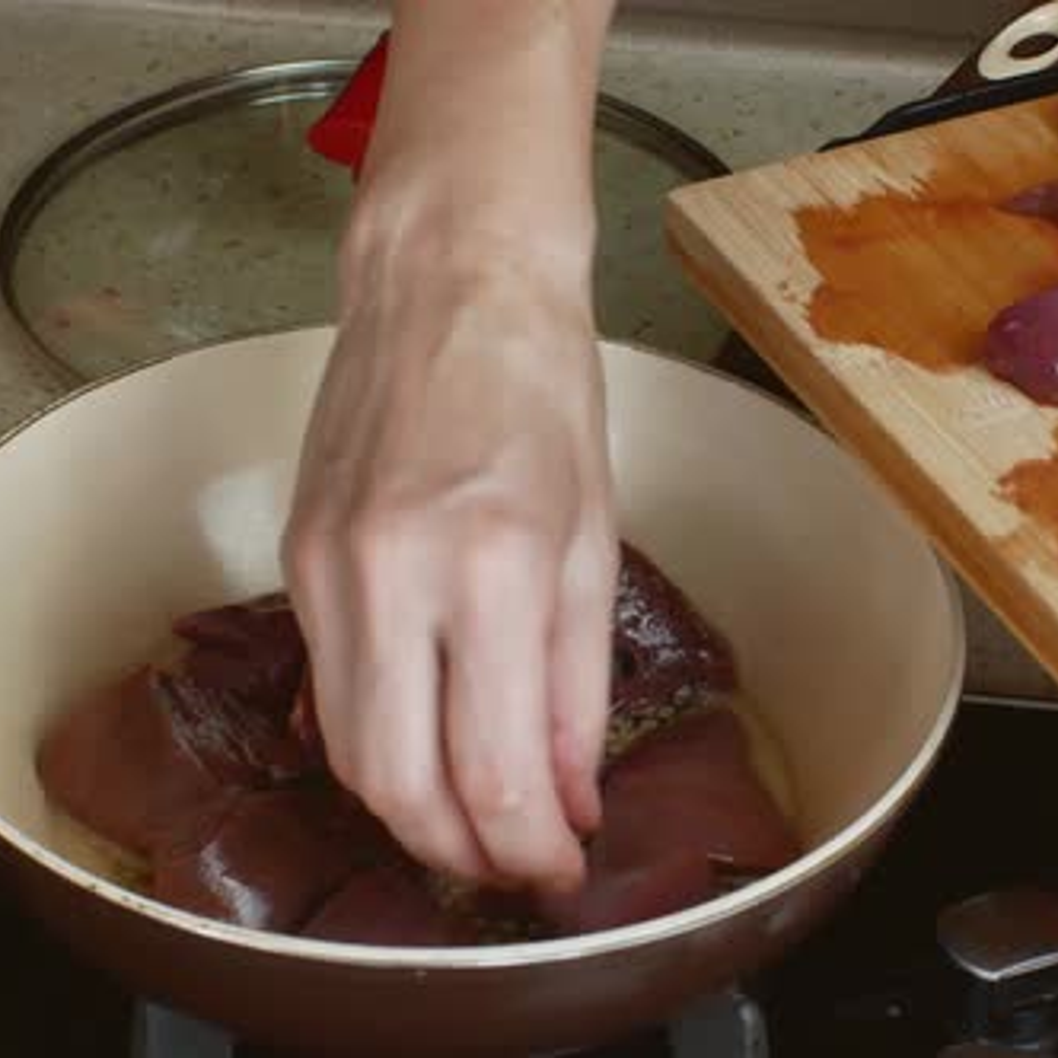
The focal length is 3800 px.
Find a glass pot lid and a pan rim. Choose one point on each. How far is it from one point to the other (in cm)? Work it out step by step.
Glass pot lid: pixel (275, 221), depth ≈ 125.3 cm
Pan rim: pixel (431, 957), depth ≈ 82.8 cm
Gap in the image plane ≈ 21.1 cm
Depth gap = 125.3 - 82.8 = 42.5 cm
Total distance = √(gap in the image plane² + depth gap²) = √(21.1² + 42.5²) = 47.4 cm
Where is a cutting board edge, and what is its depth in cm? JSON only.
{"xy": [1037, 638], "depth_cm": 99.0}
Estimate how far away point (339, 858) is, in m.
0.91
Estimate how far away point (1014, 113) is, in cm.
117.0
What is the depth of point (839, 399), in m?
1.06
